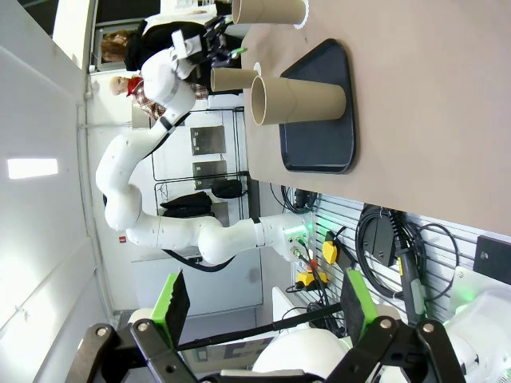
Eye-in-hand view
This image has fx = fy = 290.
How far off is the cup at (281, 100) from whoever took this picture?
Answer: Around 442 mm.
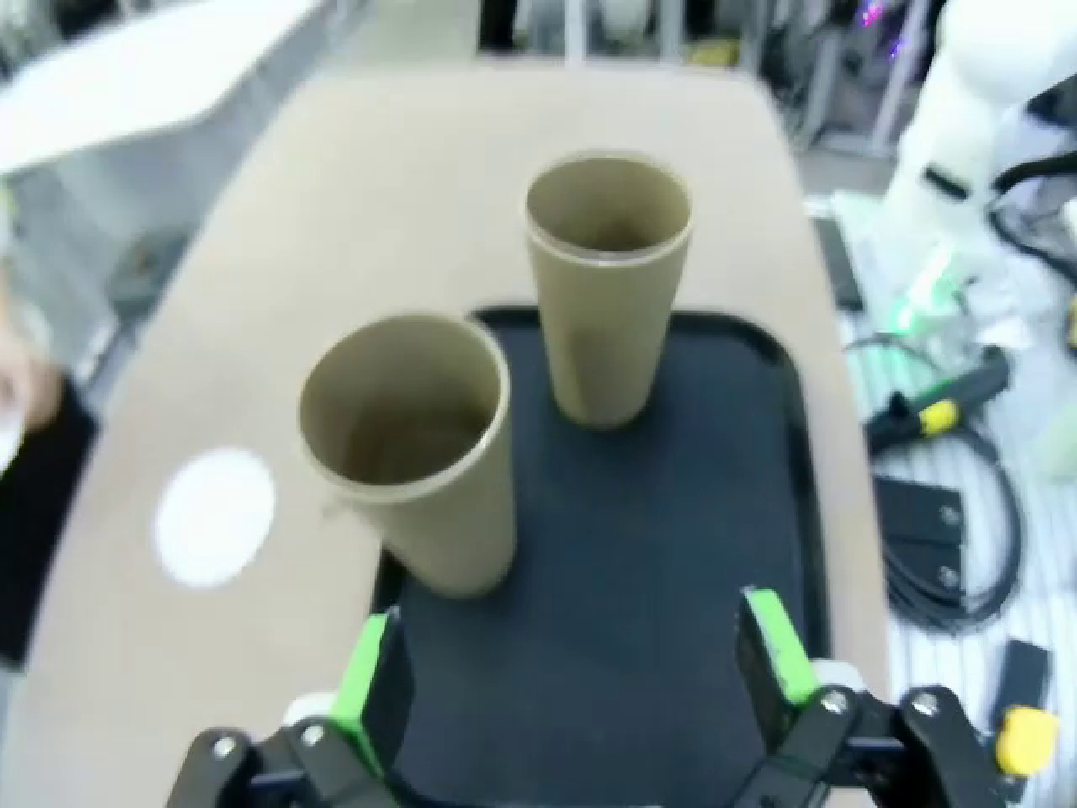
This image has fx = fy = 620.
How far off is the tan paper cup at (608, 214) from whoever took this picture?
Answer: Around 330 mm.
